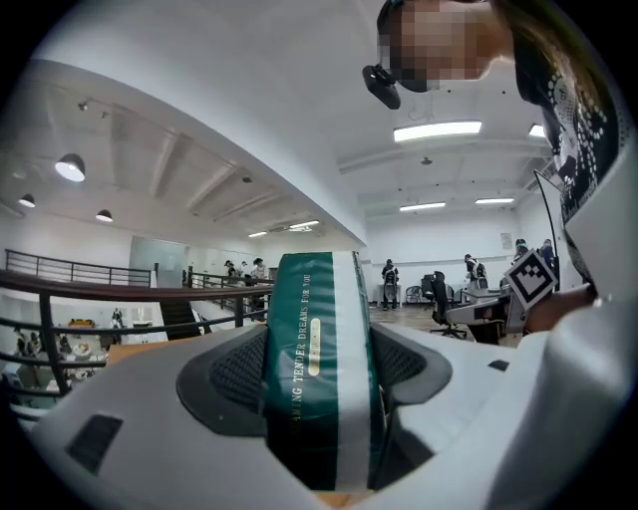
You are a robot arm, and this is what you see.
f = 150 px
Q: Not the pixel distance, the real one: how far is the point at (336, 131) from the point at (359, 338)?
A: 3.27 m
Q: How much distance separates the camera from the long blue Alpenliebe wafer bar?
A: long blue Alpenliebe wafer bar not visible
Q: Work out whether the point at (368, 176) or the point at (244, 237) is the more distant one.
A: the point at (244, 237)
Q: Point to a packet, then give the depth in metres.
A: (318, 370), 0.07 m
